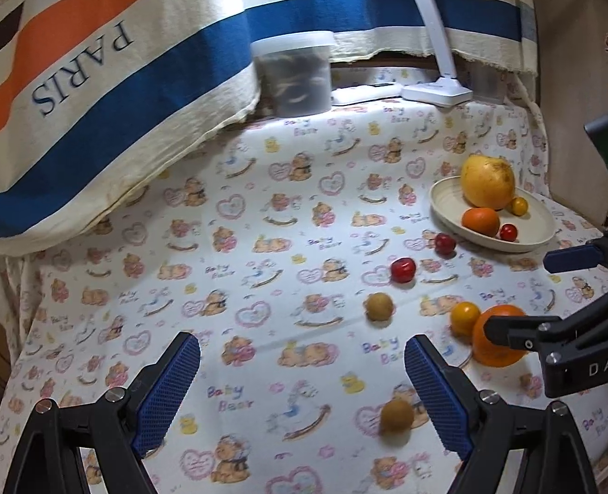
Seen from the camera, the surface at (178,183) lies at a depth of 304 mm.
In camera coordinates, the surface at (486,456) has a depth of 43 mm.
The actual distance between the surface at (178,183) and the surface at (238,386) is close to 232 mm.
The camera's distance to the surface at (240,106) is greater than its distance to the surface at (238,386) by 68 mm.
The picture puts the surface at (288,38) at a depth of 251 mm.
Along the camera's viewing axis, the surface at (162,196) is 306 mm out.
Going straight from the surface at (486,456) to the surface at (240,106) covers 321 mm.
Seen from the camera, the surface at (167,74) lies at a depth of 215 mm.
